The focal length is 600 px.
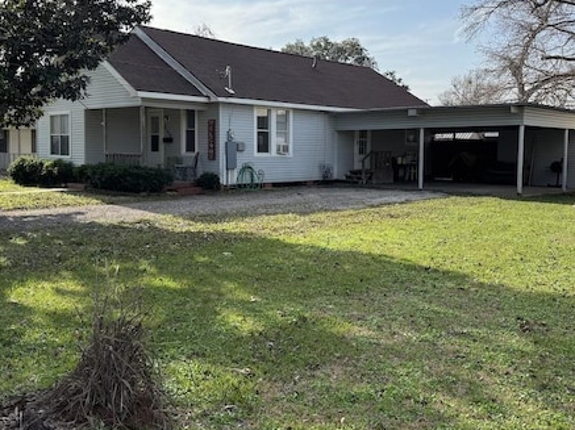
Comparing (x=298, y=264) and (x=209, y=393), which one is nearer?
(x=209, y=393)

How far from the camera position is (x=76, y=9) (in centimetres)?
1126

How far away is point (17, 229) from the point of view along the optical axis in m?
10.3

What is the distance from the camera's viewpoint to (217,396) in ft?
12.1

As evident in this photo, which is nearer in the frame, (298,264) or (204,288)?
(204,288)

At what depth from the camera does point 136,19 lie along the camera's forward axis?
13.1m

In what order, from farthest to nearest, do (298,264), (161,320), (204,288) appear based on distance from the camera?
1. (298,264)
2. (204,288)
3. (161,320)

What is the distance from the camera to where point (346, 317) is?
5349mm

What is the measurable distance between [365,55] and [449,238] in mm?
44460

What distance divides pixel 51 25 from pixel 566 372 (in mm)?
10093

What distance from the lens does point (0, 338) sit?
4.67 metres

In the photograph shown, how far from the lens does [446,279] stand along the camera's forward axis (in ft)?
22.4

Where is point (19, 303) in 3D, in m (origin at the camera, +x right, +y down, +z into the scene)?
(-2.48, 0.81, 5.68)

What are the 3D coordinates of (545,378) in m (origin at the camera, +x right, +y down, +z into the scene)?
(1.72, 1.08, 4.04)

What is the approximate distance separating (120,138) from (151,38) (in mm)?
3546

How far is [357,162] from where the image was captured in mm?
22948

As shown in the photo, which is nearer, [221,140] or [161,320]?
[161,320]

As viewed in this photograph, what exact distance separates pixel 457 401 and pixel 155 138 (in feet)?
57.7

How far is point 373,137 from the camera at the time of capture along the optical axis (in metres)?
23.9

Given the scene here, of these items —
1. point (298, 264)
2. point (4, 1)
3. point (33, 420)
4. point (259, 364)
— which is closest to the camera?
point (33, 420)

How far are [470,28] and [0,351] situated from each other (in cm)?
2448

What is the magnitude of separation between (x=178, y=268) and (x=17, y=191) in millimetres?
11978

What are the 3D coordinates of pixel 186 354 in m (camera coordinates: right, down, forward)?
(-0.72, 0.99, 4.37)
